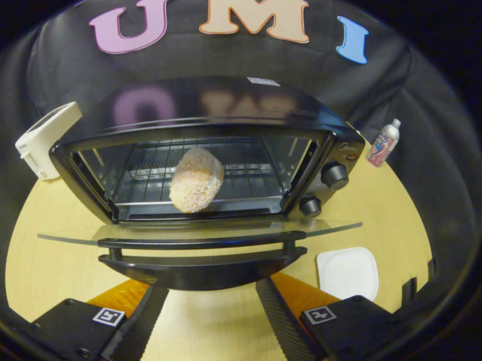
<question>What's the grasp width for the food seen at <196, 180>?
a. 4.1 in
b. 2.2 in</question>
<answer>b</answer>
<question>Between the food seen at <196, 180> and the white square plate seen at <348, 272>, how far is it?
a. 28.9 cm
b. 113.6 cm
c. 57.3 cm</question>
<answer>a</answer>
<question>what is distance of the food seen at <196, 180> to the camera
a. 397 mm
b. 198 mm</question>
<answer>b</answer>
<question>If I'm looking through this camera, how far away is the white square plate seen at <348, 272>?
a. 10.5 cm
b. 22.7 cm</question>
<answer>b</answer>
